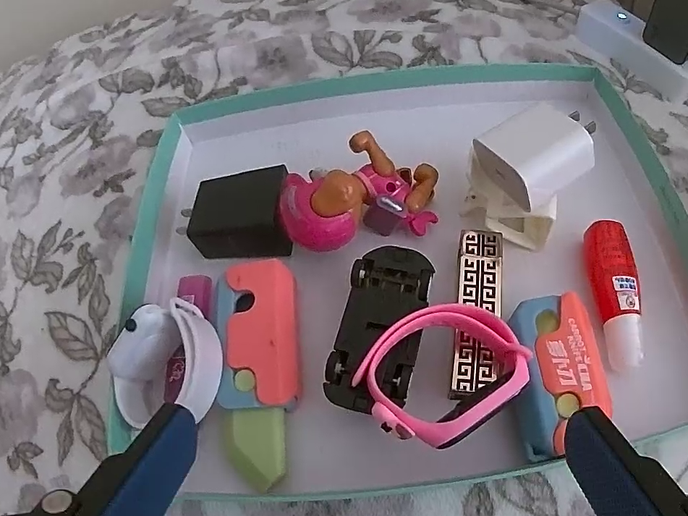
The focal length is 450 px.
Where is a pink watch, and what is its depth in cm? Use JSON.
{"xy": [479, 323], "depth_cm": 16.7}
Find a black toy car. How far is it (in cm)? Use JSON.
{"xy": [391, 281], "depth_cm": 19.1}
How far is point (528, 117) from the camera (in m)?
0.192
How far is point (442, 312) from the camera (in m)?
0.168
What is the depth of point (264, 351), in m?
0.185
